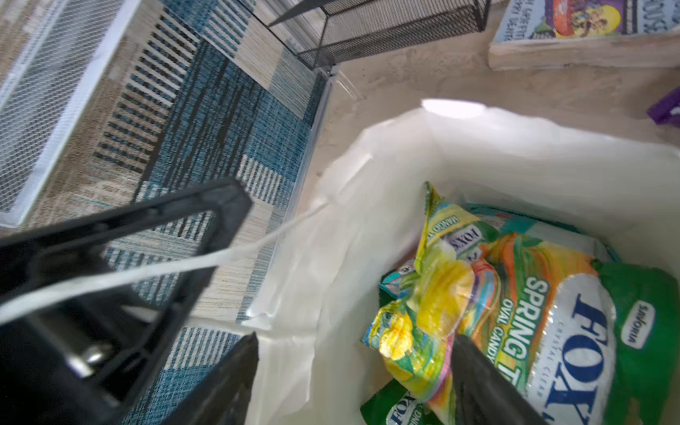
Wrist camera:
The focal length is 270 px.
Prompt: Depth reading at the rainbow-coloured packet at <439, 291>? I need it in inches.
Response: Its depth is about 6.6 inches.

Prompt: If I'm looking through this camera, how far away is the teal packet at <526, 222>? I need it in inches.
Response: The depth is 8.4 inches.

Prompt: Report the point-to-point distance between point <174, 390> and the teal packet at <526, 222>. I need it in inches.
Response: Straight line: 24.5 inches.

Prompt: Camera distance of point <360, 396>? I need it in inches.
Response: 9.0 inches.

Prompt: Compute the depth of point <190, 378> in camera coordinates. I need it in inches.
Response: It's 21.3 inches away.

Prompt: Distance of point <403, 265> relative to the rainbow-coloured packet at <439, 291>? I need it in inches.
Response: Looks like 2.4 inches.

